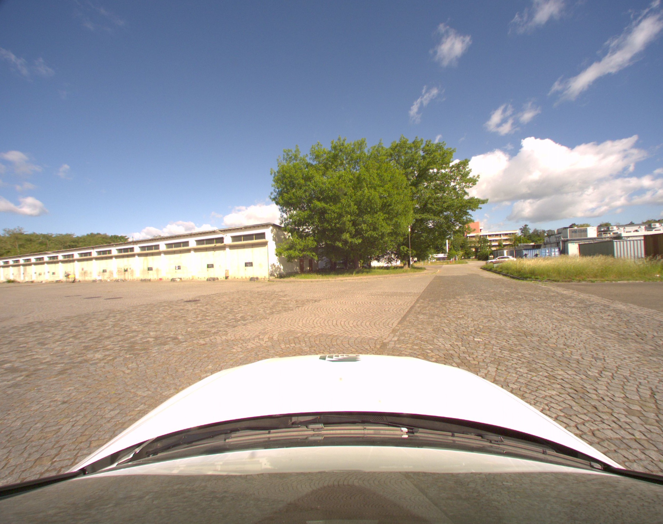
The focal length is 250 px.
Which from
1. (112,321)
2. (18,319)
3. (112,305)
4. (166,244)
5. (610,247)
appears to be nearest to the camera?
(112,321)

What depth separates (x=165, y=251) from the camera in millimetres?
32081

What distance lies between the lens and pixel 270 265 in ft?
83.3

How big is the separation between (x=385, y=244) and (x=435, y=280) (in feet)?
28.5

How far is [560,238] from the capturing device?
139 feet

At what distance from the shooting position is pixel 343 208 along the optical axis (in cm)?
2009

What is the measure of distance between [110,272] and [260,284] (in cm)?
3415

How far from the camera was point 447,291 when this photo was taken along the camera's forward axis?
1120 centimetres

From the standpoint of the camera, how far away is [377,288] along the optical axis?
13.4 meters

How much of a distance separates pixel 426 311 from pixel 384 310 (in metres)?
1.19

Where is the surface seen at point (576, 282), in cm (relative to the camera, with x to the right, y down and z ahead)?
(1270, 113, 1312)

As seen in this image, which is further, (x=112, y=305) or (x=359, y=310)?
(x=112, y=305)

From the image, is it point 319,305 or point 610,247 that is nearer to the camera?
point 319,305

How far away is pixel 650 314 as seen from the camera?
6056mm

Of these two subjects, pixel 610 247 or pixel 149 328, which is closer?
pixel 149 328

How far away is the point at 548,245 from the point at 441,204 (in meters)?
34.4

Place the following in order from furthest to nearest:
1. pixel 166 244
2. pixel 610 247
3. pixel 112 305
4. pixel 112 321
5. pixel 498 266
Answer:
1. pixel 166 244
2. pixel 498 266
3. pixel 610 247
4. pixel 112 305
5. pixel 112 321

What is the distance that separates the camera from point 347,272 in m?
26.3

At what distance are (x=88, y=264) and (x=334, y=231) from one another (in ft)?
145

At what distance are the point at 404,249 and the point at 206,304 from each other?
92.2ft

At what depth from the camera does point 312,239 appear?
22372 mm

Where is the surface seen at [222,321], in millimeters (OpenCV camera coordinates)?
(-3164, 1664, 6889)

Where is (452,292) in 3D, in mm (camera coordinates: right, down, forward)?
(5042, 1369, 10794)
